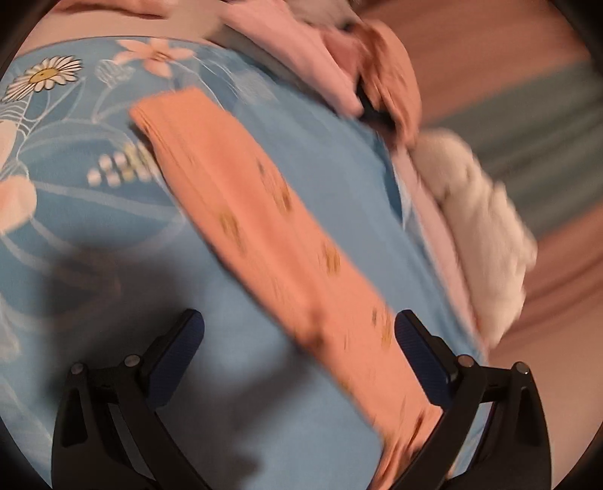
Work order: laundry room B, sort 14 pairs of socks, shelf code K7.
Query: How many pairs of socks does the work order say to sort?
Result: The work order says to sort 14 pairs of socks.
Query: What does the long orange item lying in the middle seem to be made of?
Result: It seems to be made of soft knitted fabric.
Query: Do you think the point at [156, 161] or the point at [382, 241] is closer to the camera?
Result: The point at [156, 161]
Query: Find the depth of the point at [317, 123]. Measure in millimeters.
Result: 283 mm
Query: Along the viewing direction, how far away is the point at [452, 287]? Measure in millimeters.
Result: 379 mm
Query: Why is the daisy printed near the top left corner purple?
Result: The daisy isn't purple; it has white petals and a yellow center.
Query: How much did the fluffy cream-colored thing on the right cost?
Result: I can't tell what it cost from a photo.
Query: Which has the larger distance to the camera, the point at [382, 63] or the pale blue flower-print bed sheet @ [264, 396]?
Result: The point at [382, 63]
